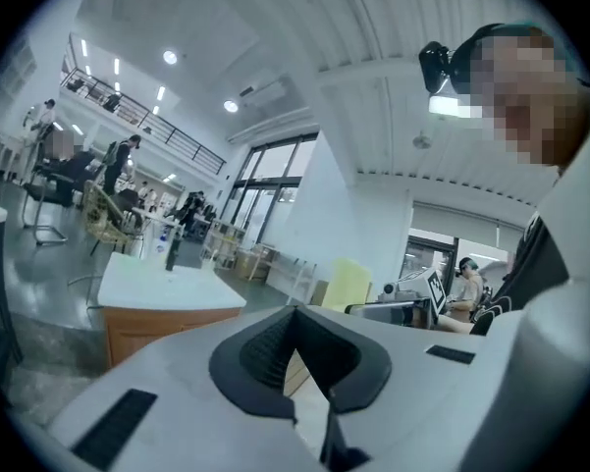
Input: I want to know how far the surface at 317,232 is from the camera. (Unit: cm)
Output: about 284cm
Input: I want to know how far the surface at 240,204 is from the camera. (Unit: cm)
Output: about 482cm
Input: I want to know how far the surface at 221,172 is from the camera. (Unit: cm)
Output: about 554cm
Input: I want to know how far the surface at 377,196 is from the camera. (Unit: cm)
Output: about 243cm
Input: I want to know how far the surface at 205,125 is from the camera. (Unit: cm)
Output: about 441cm
